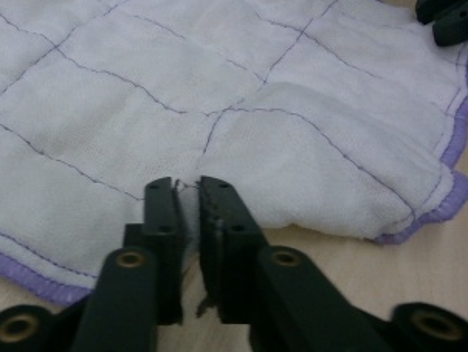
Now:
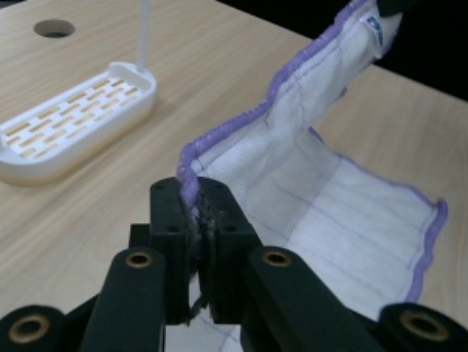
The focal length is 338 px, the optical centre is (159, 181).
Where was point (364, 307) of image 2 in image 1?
[311, 141]
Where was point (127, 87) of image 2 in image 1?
out of view
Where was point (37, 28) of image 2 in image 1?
out of view
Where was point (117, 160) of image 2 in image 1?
out of view
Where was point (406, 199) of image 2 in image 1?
[377, 8]
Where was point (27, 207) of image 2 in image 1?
out of view
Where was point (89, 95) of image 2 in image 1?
out of view
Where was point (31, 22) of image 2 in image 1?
out of view
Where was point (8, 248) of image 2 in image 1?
out of view
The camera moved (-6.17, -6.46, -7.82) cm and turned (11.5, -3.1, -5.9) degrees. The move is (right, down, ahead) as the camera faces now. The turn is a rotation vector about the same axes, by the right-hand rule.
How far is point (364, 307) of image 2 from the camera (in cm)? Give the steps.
Same point in image 1: (311, 141)
Lens distortion: small
Without the rotation = (311, 141) rotated by (-11.5, 3.1, 5.9) degrees = (334, 226)
Shift in y = 226 - 307 = -81 px
Pixels from centre = 226 - 181 = 45 px
Depth = (focal length * move down - pixels from centre * move ahead) / shift = (338 * (-6.46) - 45 * (-7.82)) / (-81) = (-2183.48 - (-351.9)) / (-81) = -1831.58 / (-81) = 22.6 cm
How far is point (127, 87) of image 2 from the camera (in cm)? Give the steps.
Same point in image 1: out of view, so can't triangulate
Estimated depth: about 32.6 cm
